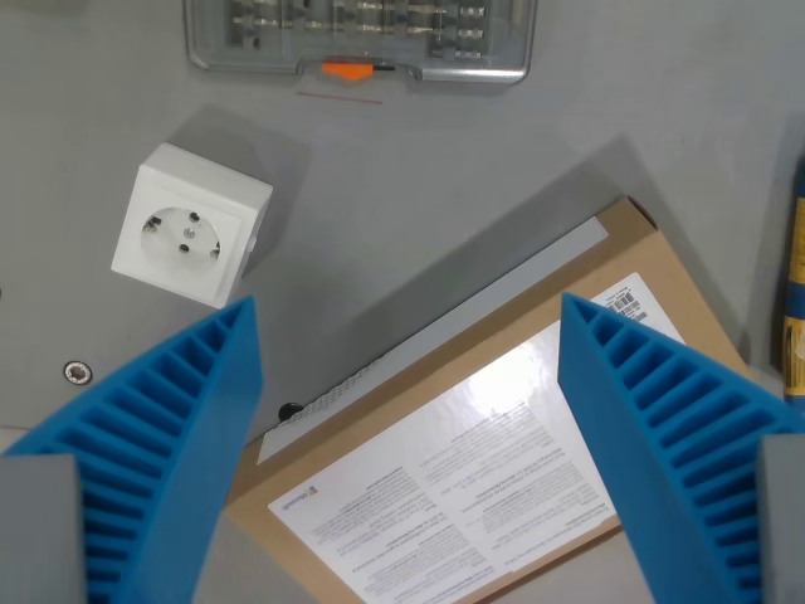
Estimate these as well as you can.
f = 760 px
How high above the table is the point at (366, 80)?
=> 0.000 m
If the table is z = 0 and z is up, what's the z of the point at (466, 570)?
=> 0.062 m
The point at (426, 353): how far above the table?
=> 0.034 m
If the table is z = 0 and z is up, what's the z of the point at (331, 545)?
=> 0.062 m
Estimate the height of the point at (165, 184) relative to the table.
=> 0.047 m
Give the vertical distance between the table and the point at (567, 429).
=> 0.063 m
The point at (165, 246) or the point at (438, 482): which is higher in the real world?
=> the point at (438, 482)
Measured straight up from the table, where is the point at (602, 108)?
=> 0.000 m
